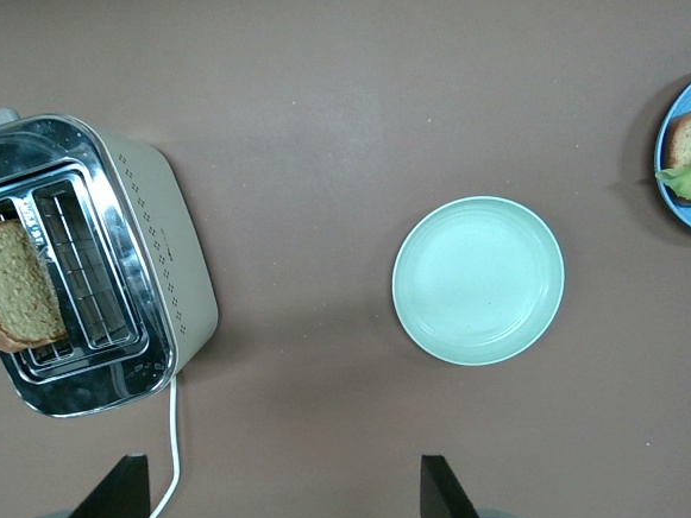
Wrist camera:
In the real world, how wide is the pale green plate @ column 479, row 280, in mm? I'd say 201 mm.
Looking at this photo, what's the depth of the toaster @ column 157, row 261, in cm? 40.0 cm or so.
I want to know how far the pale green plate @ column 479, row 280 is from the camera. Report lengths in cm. Looks like 55.2 cm.
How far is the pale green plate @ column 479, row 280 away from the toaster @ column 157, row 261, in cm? They're about 36.7 cm apart.
